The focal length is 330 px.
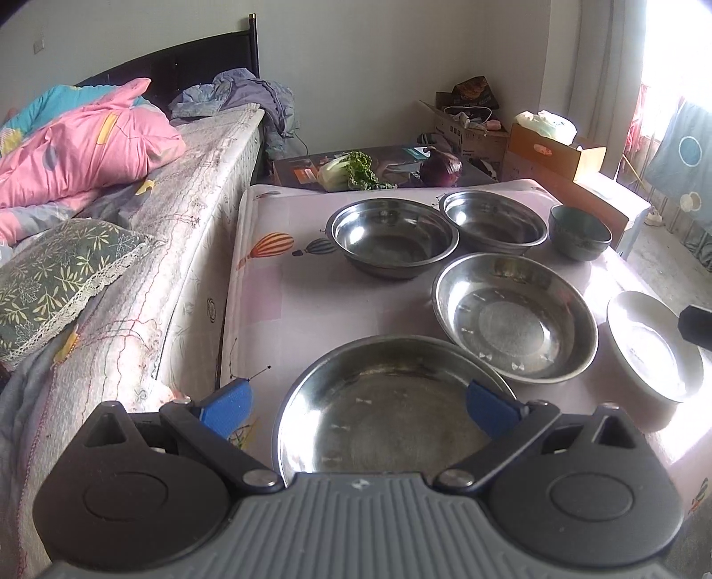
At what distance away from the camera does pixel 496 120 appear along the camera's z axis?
1.501 metres

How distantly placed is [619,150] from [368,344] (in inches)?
64.33

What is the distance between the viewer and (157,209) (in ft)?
1.553

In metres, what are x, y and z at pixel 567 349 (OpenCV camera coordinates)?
(0.233, 0.050, 0.318)

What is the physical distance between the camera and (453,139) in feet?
5.448

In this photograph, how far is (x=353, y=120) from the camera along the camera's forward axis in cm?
174.2

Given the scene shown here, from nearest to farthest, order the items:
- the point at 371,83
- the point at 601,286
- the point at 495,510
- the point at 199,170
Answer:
the point at 495,510
the point at 601,286
the point at 199,170
the point at 371,83

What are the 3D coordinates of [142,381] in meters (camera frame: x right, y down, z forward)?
(-0.198, 0.070, 0.250)

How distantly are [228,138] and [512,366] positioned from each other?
0.867 meters

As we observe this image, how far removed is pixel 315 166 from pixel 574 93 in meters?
1.437

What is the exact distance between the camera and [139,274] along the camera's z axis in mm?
327

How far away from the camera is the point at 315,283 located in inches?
16.16

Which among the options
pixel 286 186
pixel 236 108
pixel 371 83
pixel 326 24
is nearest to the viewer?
pixel 286 186

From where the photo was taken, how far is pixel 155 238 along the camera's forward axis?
0.383 meters

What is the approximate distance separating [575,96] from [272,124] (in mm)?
1536

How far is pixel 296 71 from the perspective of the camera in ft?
4.860

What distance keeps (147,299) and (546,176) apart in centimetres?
124.6

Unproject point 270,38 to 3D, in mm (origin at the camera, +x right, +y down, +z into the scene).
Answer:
(-481, -1435, 1312)

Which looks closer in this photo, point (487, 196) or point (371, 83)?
point (487, 196)

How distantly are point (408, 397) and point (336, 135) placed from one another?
1.862 metres

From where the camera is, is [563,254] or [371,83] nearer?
[563,254]

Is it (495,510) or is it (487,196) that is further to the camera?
(487,196)

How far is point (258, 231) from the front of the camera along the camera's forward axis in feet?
1.665
